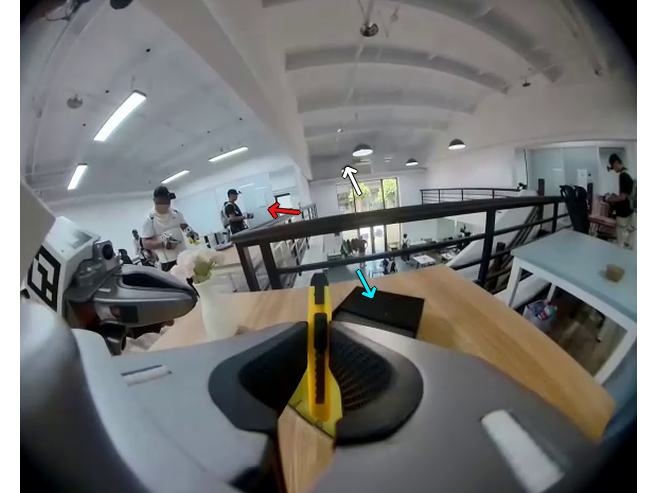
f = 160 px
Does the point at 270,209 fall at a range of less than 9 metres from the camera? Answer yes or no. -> yes
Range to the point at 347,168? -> 6.00 metres
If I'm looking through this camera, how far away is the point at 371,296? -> 0.44 metres
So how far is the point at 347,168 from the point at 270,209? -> 3.44 metres
